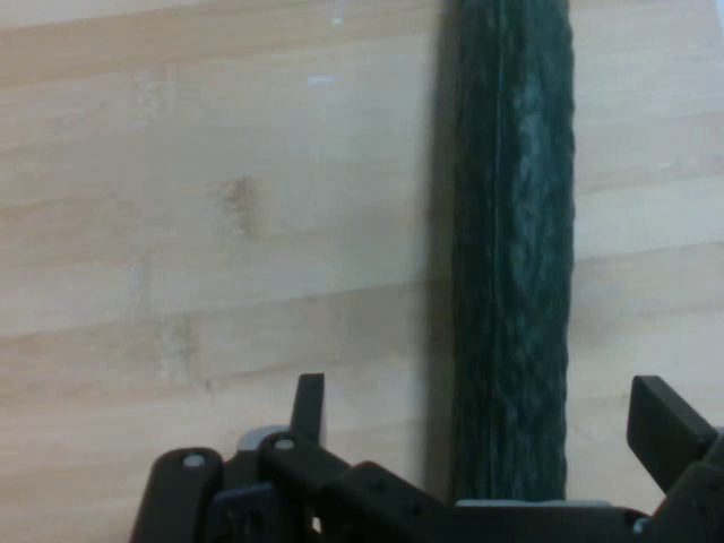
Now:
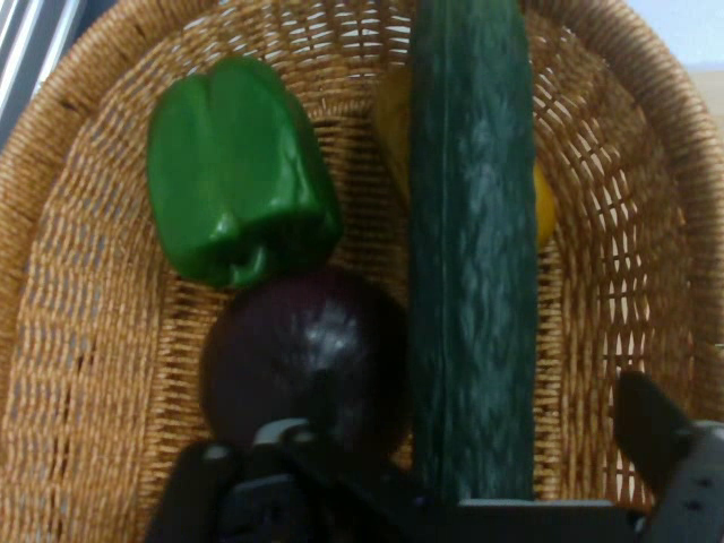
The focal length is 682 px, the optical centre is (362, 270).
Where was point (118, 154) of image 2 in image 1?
out of view
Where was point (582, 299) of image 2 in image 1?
out of view
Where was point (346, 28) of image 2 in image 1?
out of view
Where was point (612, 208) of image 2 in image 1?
out of view
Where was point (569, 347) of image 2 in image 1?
out of view
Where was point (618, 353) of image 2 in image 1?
out of view
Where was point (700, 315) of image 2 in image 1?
out of view
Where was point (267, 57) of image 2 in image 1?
out of view
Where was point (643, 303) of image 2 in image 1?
out of view
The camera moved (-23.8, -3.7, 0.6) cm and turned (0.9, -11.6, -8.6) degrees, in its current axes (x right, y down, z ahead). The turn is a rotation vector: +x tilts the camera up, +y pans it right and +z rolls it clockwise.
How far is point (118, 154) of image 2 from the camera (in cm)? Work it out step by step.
Match in image 1: out of view, so can't triangulate
Depth ≈ 29.7 cm
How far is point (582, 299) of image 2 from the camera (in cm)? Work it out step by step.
Match in image 1: out of view, so can't triangulate
Depth ≈ 27.0 cm
